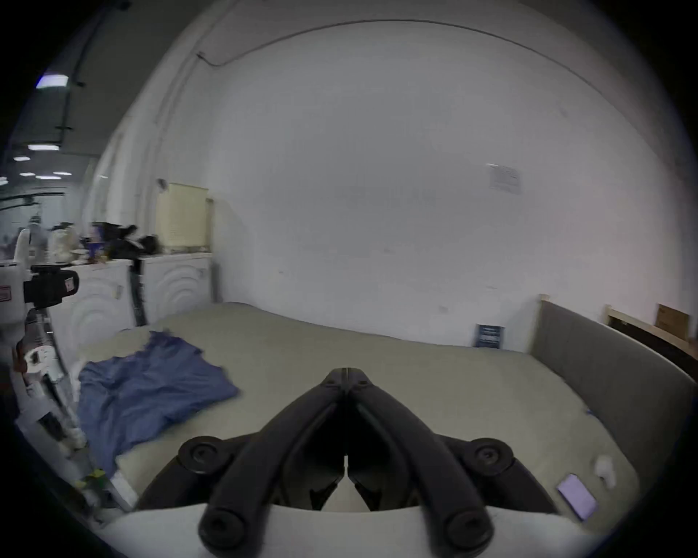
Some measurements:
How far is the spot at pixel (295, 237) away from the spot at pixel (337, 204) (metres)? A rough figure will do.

Straight line: 0.33 m.

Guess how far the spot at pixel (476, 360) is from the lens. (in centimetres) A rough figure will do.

83 cm from the camera.

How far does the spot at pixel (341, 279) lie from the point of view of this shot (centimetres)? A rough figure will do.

118 cm from the camera.

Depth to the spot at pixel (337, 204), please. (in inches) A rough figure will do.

Close to 45 in.

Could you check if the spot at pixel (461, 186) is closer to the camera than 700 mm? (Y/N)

N

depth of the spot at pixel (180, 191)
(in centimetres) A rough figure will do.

The depth is 102 cm.

